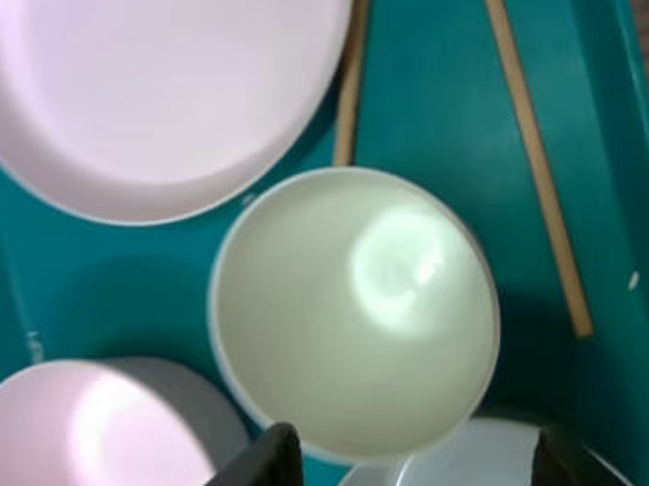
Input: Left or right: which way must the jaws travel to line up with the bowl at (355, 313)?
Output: left
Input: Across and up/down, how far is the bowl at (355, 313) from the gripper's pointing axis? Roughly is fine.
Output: left 0.02 metres, down 0.05 metres
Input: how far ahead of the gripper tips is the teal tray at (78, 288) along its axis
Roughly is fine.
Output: around 0.16 metres
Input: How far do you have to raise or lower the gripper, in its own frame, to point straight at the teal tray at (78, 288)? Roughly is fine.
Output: down 0.06 metres
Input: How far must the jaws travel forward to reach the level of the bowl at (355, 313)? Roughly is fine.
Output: around 0.12 metres
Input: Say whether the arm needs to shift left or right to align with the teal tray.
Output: left
